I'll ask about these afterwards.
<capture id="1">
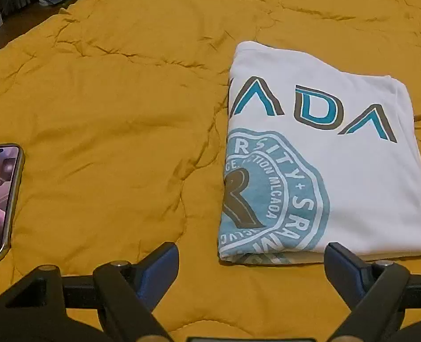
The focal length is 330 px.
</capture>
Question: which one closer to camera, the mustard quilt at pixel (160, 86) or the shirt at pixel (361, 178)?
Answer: shirt

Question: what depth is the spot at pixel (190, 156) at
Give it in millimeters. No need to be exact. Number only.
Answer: 366

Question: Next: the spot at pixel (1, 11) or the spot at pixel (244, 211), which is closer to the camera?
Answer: spot at pixel (244, 211)

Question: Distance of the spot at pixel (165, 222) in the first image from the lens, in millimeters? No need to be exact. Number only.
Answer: 308

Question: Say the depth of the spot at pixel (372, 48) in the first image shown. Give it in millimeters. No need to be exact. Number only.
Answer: 561

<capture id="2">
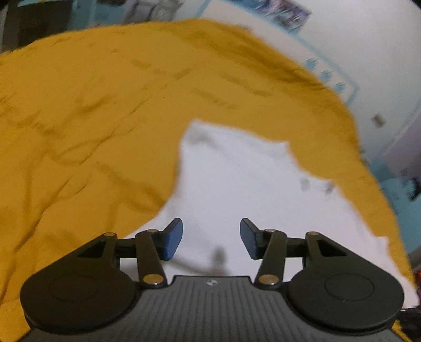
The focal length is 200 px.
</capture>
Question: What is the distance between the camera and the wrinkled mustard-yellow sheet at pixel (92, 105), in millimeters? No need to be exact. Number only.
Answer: 249

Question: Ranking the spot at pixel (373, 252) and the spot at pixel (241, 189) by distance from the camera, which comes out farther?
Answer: spot at pixel (373, 252)

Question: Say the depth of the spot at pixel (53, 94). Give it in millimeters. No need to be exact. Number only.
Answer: 219

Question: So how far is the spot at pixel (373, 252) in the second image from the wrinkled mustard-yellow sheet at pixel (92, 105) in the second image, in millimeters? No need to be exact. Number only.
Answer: 648

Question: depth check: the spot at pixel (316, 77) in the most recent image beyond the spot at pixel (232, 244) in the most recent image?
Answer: Yes

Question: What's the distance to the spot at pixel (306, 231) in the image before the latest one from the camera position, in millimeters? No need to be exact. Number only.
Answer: 293

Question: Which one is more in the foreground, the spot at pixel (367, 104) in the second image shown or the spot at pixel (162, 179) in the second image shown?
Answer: spot at pixel (162, 179) in the second image shown

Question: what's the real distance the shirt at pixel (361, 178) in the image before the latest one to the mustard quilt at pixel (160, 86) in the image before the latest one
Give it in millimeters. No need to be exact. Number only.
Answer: 285

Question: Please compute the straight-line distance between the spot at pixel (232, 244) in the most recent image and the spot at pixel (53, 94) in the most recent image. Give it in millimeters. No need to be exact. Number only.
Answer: 340

